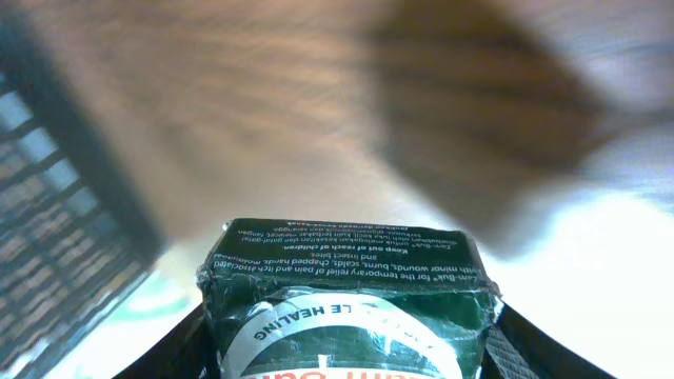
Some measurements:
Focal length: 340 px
Between point x=370, y=52 and point x=63, y=18, the more distant from the lens is point x=63, y=18.
Between point x=273, y=197 and point x=659, y=113, the nearer to the camera turns out to be point x=659, y=113.
Out of point x=285, y=213 and point x=492, y=112, the one further from the camera is point x=285, y=213.
